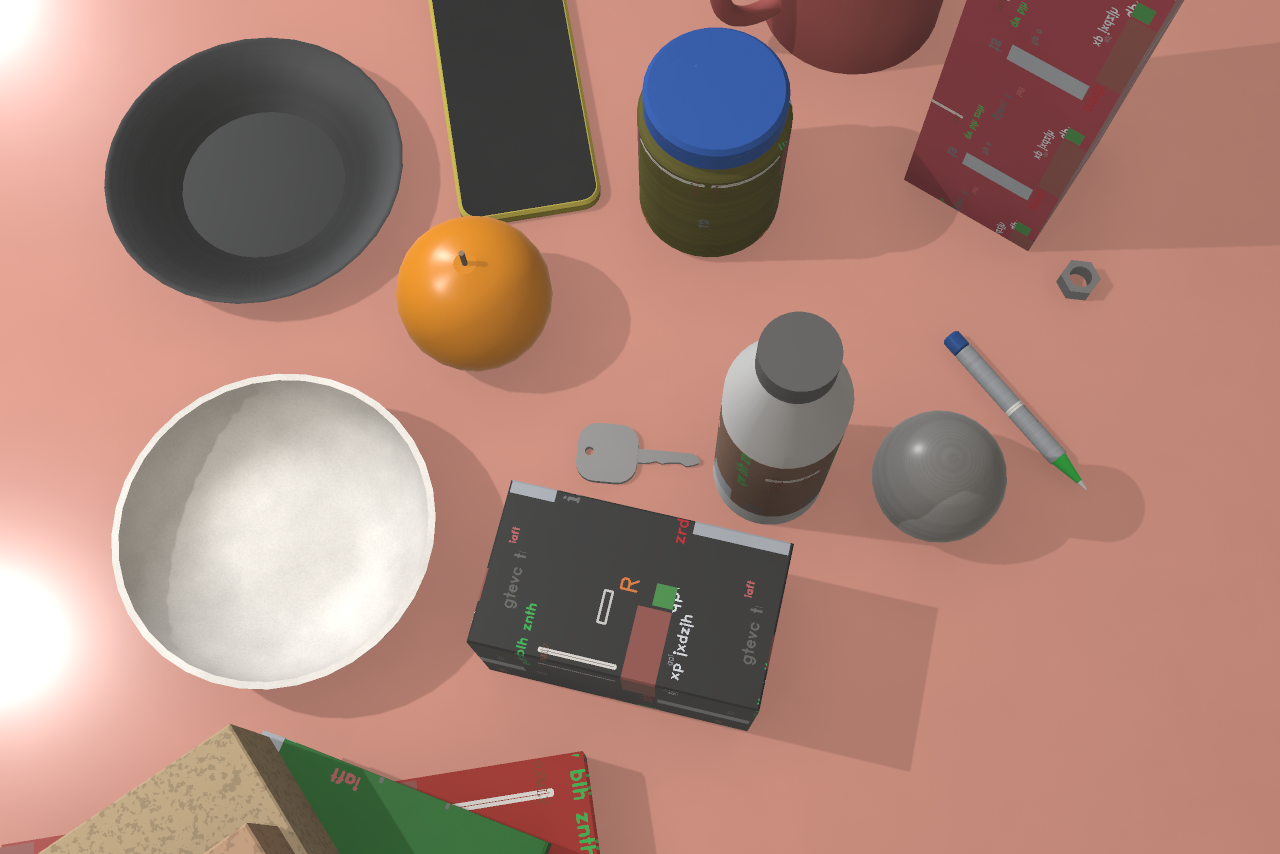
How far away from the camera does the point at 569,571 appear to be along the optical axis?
0.523 meters

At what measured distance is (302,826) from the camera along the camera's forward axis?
487 mm

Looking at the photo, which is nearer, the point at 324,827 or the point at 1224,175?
the point at 324,827

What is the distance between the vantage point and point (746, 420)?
1.648 ft

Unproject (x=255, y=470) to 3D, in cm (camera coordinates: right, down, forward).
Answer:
(-17.4, 2.0, 61.1)

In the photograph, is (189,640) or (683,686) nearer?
(683,686)

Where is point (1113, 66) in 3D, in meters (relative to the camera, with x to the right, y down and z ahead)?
(0.176, -0.134, 0.503)

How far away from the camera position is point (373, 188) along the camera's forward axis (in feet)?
2.116

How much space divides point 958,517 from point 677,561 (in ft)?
0.404

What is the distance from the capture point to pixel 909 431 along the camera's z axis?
0.568m

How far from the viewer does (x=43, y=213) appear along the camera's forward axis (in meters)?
0.660

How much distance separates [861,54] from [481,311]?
0.773 ft

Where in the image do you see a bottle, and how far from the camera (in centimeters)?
(782, 419), 49.1 centimeters

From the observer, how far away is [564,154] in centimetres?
65.6

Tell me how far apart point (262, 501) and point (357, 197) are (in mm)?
153

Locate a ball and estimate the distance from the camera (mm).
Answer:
[939,476], 554 mm

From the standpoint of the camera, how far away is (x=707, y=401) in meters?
0.624

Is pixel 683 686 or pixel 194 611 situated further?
pixel 194 611

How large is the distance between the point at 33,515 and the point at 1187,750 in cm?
51.7
